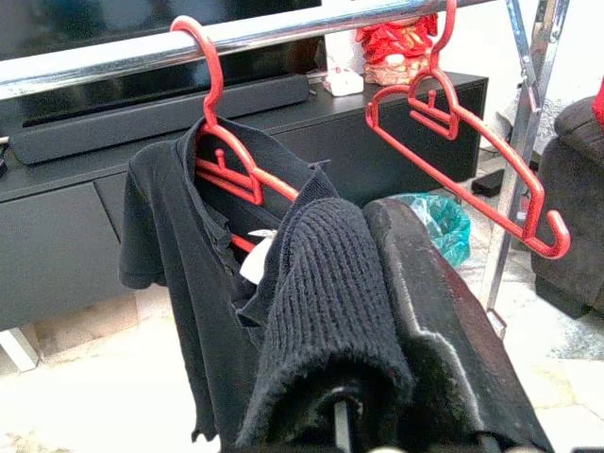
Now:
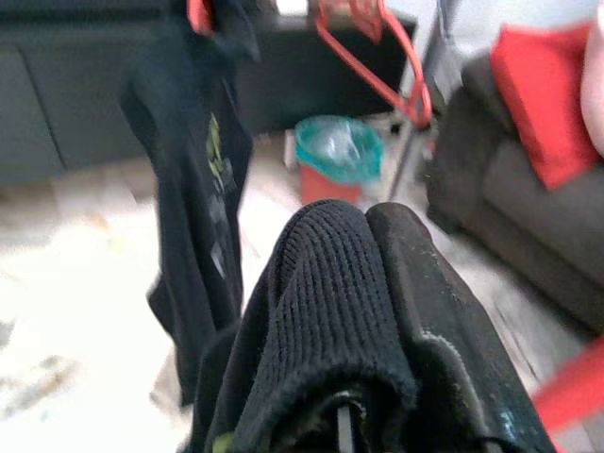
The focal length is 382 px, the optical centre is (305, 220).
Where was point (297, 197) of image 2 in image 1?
hidden
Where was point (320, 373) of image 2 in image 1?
on the gripper
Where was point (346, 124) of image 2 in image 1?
[421, 198]
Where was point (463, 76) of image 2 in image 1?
[558, 129]
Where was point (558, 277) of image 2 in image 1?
out of view
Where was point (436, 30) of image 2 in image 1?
[521, 97]
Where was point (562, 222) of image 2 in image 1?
out of view
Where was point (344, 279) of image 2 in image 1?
on the gripper
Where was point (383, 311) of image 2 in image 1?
on the gripper
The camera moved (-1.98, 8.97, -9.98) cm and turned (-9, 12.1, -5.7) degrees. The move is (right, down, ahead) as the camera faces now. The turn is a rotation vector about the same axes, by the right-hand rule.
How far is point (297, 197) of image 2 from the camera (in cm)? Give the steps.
In image 1: hidden, so can't triangulate
Estimated depth: about 131.1 cm
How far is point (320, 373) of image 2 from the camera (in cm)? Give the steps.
In image 1: it moves with the camera, so can't triangulate
Estimated depth: about 6.2 cm
